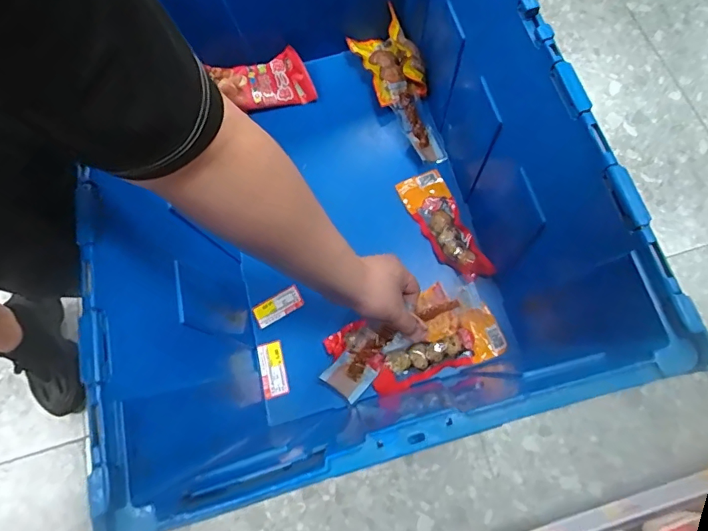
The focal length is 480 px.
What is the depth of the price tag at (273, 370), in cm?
59.8
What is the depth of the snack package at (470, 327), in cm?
58.9
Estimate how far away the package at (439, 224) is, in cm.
65.0
